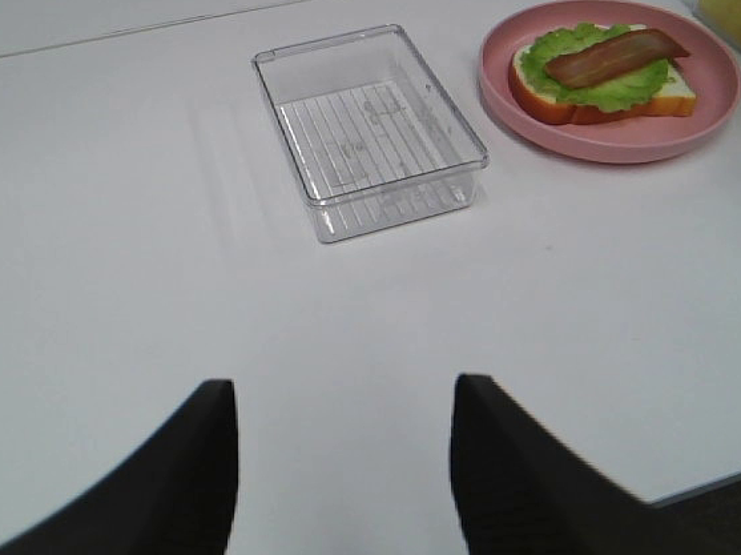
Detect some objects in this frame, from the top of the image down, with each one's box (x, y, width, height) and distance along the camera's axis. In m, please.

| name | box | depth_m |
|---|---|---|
| green lettuce leaf | [521, 23, 148, 89] | 0.533 |
| brown bacon strip | [544, 29, 145, 59] | 0.548 |
| bread slice | [508, 45, 189, 80] | 0.530 |

